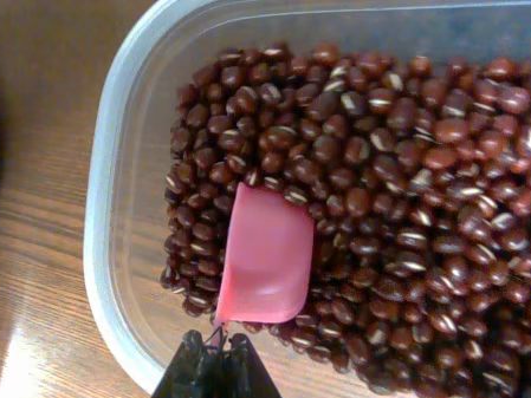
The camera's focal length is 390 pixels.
width (the pink scoop @ x=270, y=236)	24 millimeters
length estimate for the pink scoop @ x=270, y=236	36 millimeters
spatial distance the bowl @ x=160, y=70 to the pink scoop @ x=270, y=236	57 millimeters
camera depth of the pink scoop @ x=270, y=236	108 millimeters
